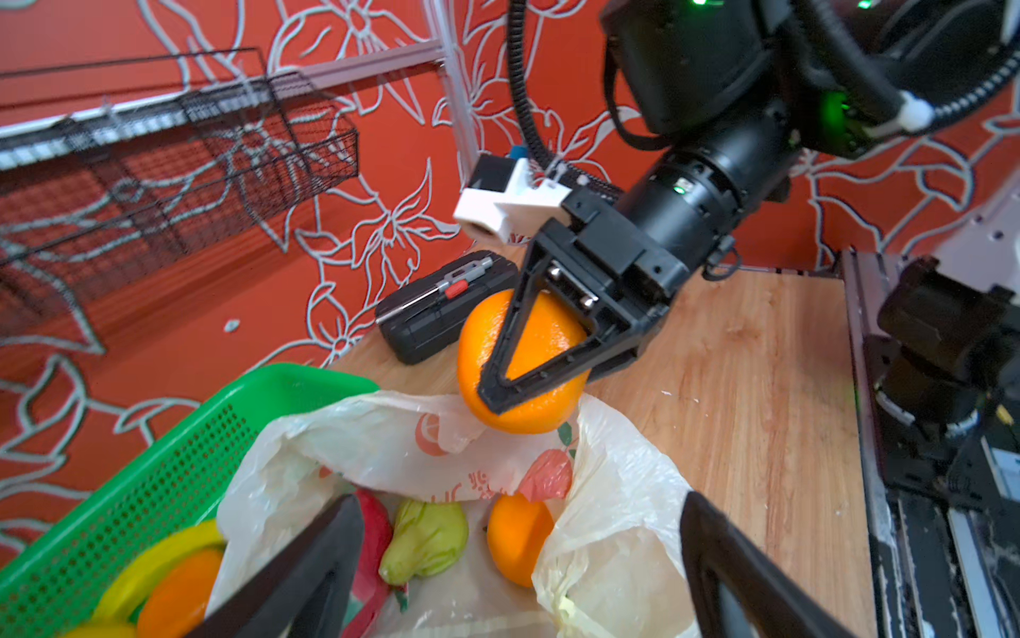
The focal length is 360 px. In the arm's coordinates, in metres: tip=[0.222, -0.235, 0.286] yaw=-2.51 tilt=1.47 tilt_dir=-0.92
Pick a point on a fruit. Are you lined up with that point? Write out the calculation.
Fruit: pixel (554, 330)
Where the gripper would land, going straight down: below the image
Gap right in the image ≈ 0.018 m
Gap up in the image ≈ 0.094 m
Image right, in the arm's axes = (cos(yaw), sin(yaw)) = (cos(-2.51), sin(-2.51)) = (-0.807, -0.590)
Image up, in the arm's axes = (-sin(yaw), cos(yaw)) = (0.590, -0.807)
Move = gap right × image right + gap up × image up = 0.018 × (-0.807, -0.590) + 0.094 × (0.590, -0.807) = (0.041, -0.086) m
New position = tip + move = (0.222, -0.235) + (0.041, -0.086) = (0.263, -0.321) m
Length of the move = √(0.041² + (-0.086)²) = 0.095 m
Lined up (within 0.02 m)? 0.095 ≥ 0.02, so no
